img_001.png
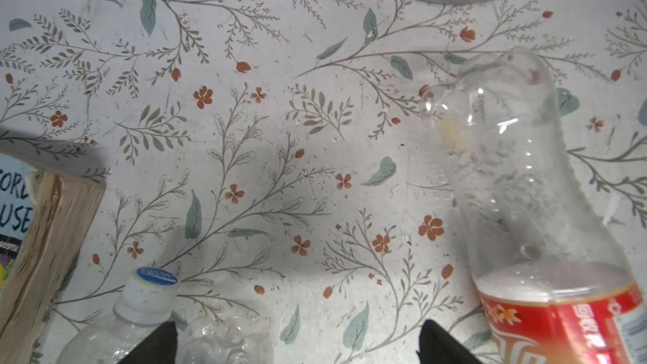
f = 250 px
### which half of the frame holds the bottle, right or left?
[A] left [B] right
B

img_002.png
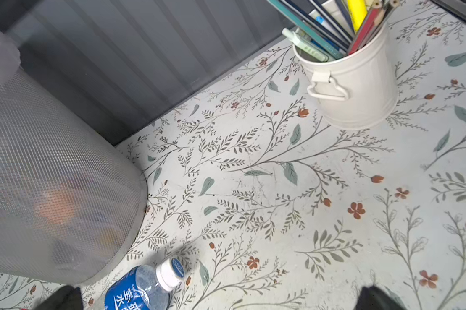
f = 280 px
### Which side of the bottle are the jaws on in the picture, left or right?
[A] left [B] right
B

